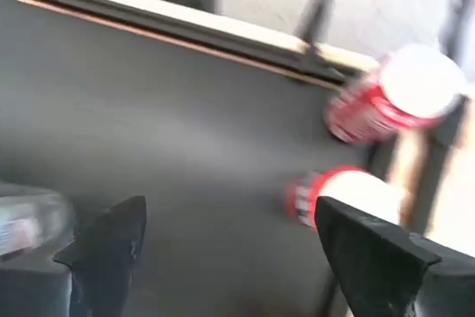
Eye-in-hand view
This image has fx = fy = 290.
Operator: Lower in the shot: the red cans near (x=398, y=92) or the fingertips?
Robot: The fingertips.
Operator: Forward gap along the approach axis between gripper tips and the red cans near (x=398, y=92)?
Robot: ~0.134 meters.
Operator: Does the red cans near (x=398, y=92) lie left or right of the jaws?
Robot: Right.
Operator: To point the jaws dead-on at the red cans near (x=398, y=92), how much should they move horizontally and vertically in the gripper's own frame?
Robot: Right by 0.144 meters and up by 0.027 meters.
